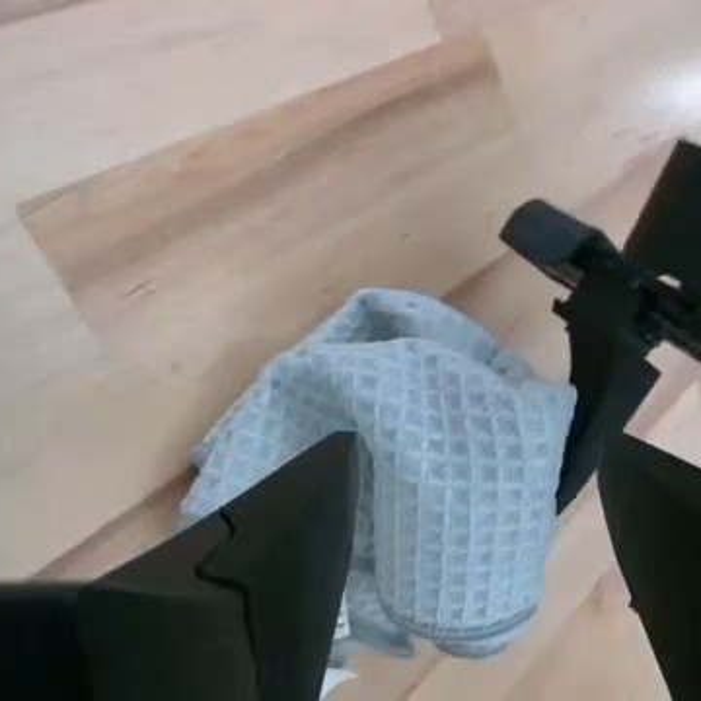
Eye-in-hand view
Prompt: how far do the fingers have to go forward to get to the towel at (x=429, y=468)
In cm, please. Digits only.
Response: 5.3

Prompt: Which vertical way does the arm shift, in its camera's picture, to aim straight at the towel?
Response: down

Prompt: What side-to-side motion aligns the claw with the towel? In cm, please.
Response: 0.9 to the left

